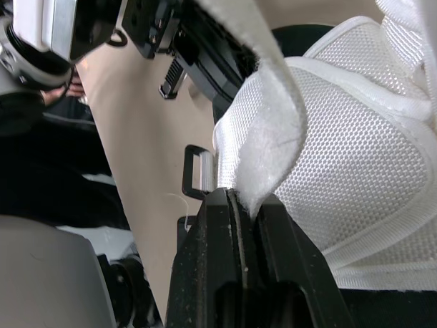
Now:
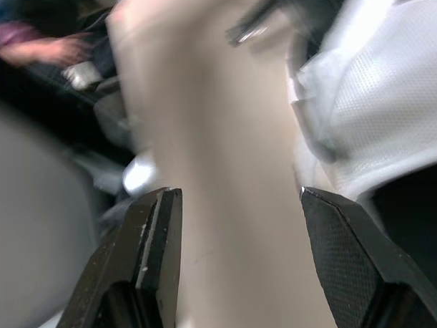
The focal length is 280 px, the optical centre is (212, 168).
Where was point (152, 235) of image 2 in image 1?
on the gripper
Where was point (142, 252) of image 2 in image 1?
on the gripper
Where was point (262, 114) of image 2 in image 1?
hidden
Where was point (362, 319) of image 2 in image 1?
on the gripper
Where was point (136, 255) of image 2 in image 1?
on the gripper
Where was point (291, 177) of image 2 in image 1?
hidden
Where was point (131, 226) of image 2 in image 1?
on the gripper
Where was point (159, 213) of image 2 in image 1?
on the gripper
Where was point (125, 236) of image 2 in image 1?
on the gripper
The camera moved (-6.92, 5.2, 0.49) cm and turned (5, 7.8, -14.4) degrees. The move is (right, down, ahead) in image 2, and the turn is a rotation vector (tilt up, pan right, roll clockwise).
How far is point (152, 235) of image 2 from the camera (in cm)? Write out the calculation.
In image 1: it moves with the camera, so can't triangulate
Depth by eye ≈ 6.7 cm
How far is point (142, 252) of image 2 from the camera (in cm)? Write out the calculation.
In image 1: it moves with the camera, so can't triangulate
Depth by eye ≈ 6.2 cm
